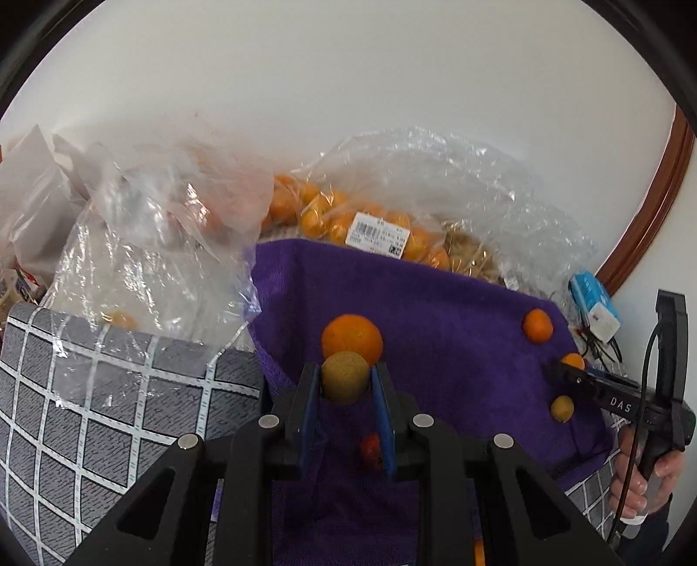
Distance (the round orange seen at <354, 338>, the small red fruit seen at <370, 451>): 66 mm
the round orange seen at <354, 338> distance from lens: 159 mm
the small red fruit seen at <370, 451> depth: 124 mm
the purple towel seen at <436, 331> distance from lens: 220 mm
the surface at <406, 459> camera distance: 66 mm
the surface at <268, 143> observed depth: 276 mm
